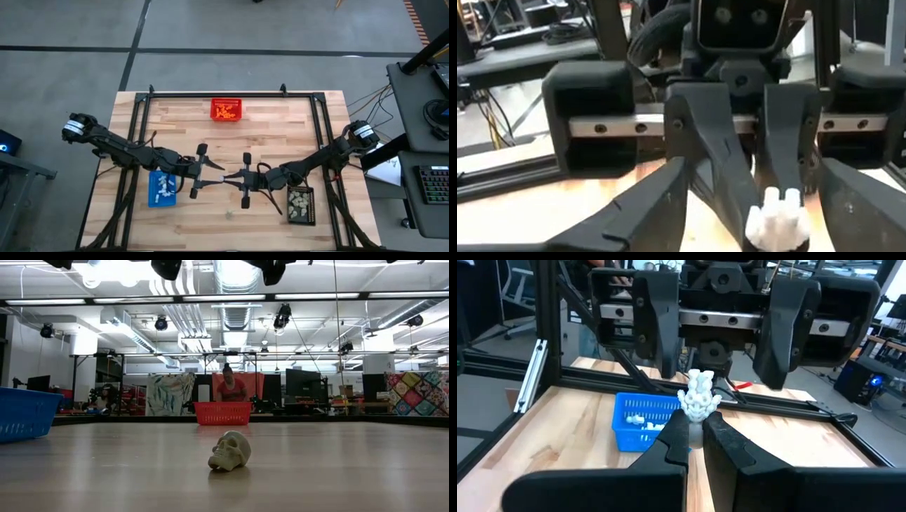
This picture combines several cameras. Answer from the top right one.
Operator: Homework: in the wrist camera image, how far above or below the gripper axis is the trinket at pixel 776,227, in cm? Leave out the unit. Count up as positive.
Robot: -1.5
